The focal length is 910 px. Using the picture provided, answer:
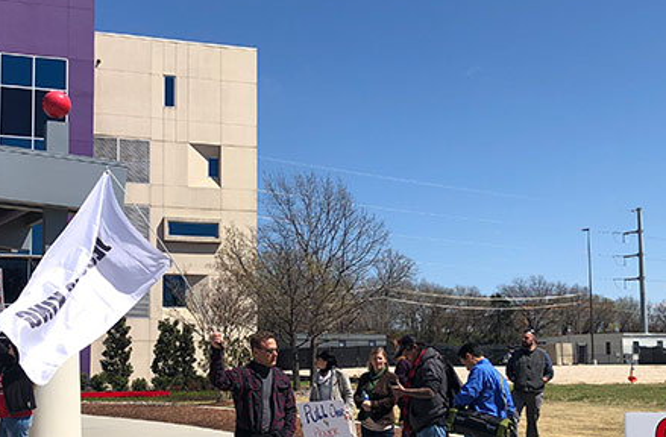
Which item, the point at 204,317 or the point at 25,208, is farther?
the point at 204,317

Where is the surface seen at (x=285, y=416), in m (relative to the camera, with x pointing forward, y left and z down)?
(7.11, 0.37, 1.57)

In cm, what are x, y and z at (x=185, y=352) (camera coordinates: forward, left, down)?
(3875, 637, 581)

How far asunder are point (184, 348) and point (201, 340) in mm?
1954

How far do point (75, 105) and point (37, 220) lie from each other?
1996 centimetres

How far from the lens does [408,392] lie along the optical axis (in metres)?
9.03

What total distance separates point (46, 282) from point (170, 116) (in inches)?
1423

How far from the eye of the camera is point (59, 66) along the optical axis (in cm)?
3662

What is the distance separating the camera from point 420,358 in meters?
9.32

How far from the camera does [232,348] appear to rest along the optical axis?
3578cm

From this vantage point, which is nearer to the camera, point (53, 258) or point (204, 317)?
point (53, 258)

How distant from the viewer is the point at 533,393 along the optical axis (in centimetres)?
1458

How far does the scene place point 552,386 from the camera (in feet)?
146

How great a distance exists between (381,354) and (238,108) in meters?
33.8

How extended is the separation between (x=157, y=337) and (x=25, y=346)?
35005mm

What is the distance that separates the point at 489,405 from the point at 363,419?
2927 mm

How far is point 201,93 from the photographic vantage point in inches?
1687

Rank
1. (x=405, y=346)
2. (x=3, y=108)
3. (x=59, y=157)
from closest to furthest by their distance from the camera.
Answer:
1. (x=405, y=346)
2. (x=59, y=157)
3. (x=3, y=108)

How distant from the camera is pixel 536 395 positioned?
14675 millimetres

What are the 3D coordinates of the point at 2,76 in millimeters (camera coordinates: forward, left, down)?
(35387, 12957, -5545)

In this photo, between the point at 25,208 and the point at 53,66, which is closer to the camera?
the point at 25,208

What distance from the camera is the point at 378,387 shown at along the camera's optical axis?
10.5m

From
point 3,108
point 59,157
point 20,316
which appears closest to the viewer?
point 20,316
